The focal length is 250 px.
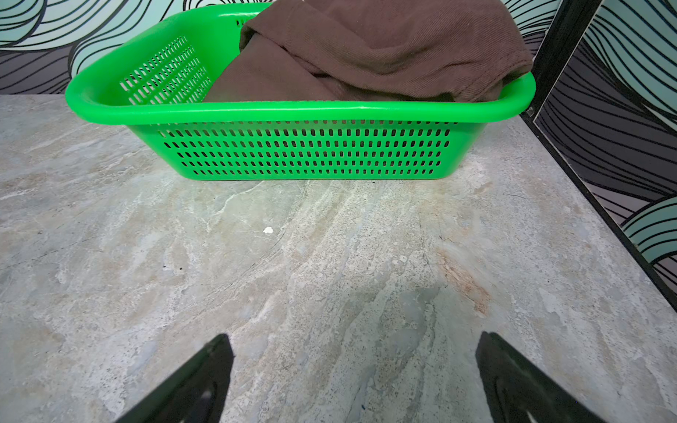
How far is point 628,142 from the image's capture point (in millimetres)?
259

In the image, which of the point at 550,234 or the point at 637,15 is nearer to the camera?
the point at 550,234

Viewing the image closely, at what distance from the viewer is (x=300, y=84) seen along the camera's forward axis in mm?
247

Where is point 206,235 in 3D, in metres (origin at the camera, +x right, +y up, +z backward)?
(-0.118, -0.020, -0.232)

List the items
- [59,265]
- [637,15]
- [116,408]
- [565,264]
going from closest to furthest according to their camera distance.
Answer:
[116,408]
[565,264]
[59,265]
[637,15]

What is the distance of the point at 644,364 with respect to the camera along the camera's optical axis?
150 millimetres

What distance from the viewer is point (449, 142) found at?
0.202 m

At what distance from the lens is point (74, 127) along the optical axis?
353 millimetres

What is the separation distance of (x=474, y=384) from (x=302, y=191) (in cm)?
20.2

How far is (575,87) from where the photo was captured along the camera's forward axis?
0.322 metres

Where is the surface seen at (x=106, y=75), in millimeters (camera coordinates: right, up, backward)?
(-198, 109, -224)

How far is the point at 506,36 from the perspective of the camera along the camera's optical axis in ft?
0.558

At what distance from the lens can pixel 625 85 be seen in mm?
259

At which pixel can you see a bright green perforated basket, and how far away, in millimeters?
(297, 148), 214 millimeters

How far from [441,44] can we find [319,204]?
6.33 inches

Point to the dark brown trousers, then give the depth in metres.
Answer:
(373, 45), 0.211 metres

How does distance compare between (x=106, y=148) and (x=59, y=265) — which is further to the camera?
(x=106, y=148)

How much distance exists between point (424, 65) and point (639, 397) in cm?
24.7

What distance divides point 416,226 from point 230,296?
0.165m
